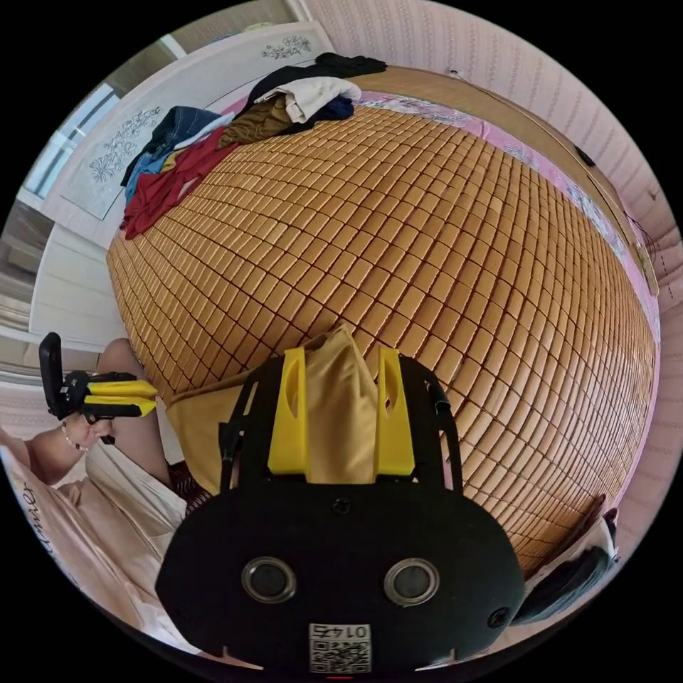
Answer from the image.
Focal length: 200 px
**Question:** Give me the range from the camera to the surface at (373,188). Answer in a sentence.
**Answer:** Measured from the camera, the surface at (373,188) is 22.1 centimeters away.

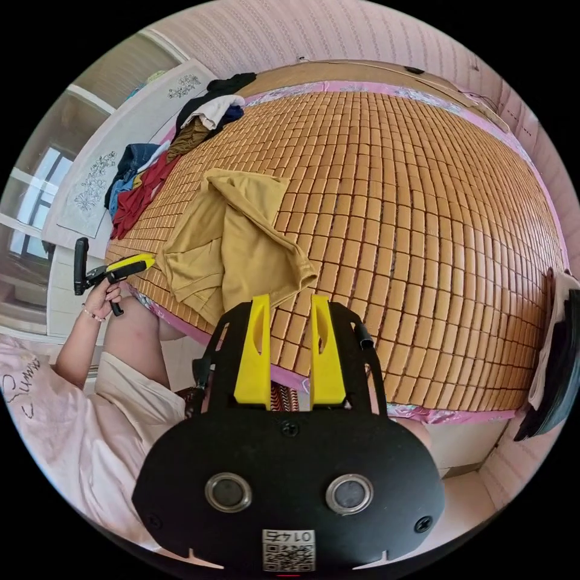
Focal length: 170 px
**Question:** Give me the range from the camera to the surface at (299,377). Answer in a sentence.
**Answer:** Measured from the camera, the surface at (299,377) is 20.1 centimeters away.

